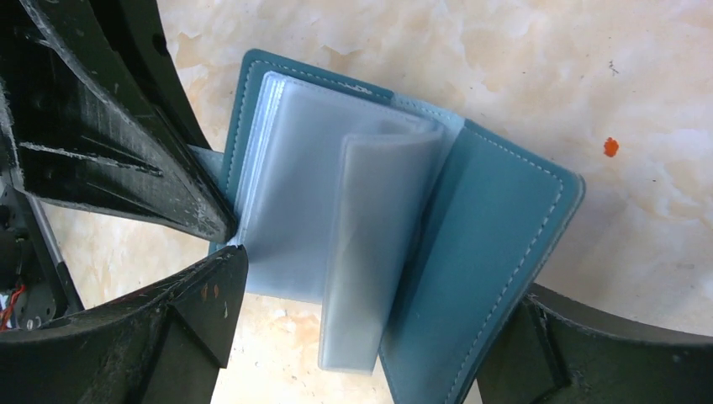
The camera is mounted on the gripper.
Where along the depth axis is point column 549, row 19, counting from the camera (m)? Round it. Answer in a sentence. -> From the lens, point column 549, row 19 is about 0.15 meters away.
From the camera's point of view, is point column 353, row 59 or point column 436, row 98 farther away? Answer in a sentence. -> Of point column 436, row 98 and point column 353, row 59, the camera is farther from point column 353, row 59.
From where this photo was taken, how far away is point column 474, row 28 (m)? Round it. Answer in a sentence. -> The distance from the camera to point column 474, row 28 is 0.17 meters.
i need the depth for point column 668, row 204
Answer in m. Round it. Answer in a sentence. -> The z-distance from the camera to point column 668, row 204 is 0.13 meters.
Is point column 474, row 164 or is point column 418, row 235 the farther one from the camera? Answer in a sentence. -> Of point column 474, row 164 and point column 418, row 235, the one sitting further away is point column 418, row 235.
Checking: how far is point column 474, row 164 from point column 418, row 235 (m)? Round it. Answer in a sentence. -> From point column 474, row 164 to point column 418, row 235 it is 0.04 meters.
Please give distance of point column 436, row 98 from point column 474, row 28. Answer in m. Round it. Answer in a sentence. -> The Euclidean distance from point column 436, row 98 to point column 474, row 28 measures 0.04 meters.
